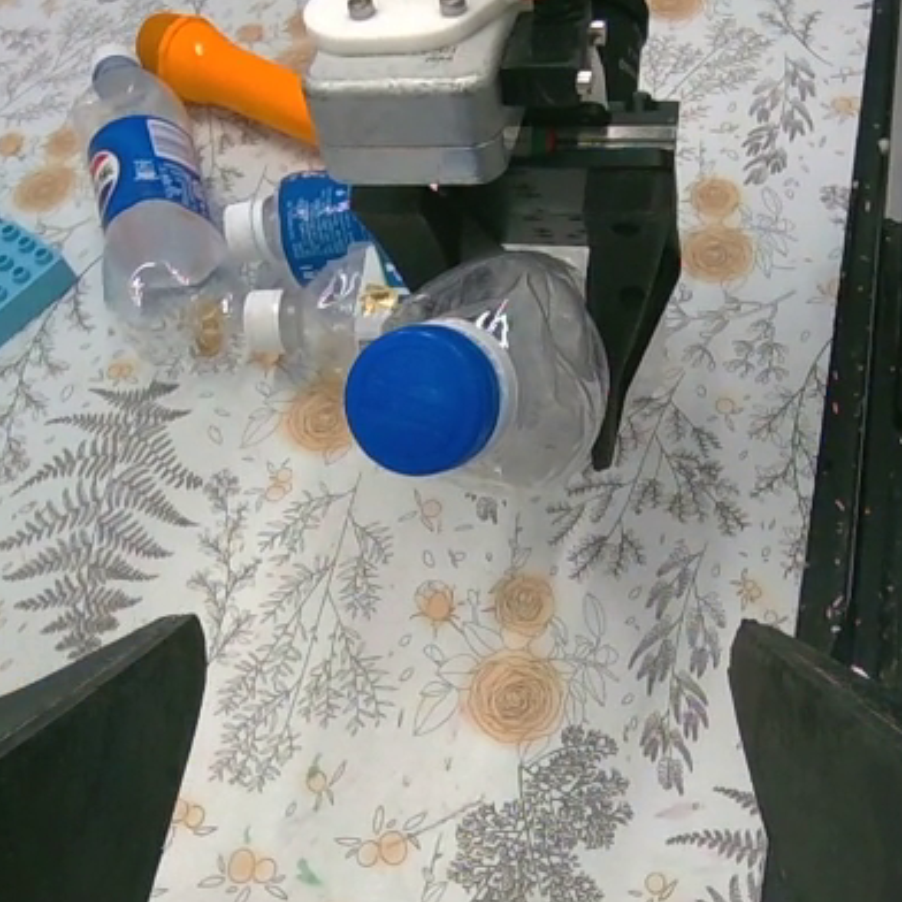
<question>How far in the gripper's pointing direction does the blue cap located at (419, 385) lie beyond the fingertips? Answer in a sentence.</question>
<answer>The approach depth from the fingertips to the blue cap located at (419, 385) is about 5.2 cm.</answer>
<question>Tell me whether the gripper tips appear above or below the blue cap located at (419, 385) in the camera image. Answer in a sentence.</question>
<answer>In the camera image, the gripper tips are below the blue cap located at (419, 385).</answer>
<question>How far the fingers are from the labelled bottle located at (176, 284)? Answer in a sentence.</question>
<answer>The labelled bottle located at (176, 284) is located 33.6 cm from the end effector's fingertips.</answer>
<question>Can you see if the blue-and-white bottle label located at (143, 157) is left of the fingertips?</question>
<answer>yep</answer>
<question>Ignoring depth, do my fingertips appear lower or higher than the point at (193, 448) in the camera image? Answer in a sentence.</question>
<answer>In the camera image, the fingertips appear lower than the point at (193, 448).</answer>
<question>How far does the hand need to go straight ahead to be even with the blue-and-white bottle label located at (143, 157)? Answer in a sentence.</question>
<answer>To be level with the blue-and-white bottle label located at (143, 157), the gripper must still advance 36.4 cm.</answer>
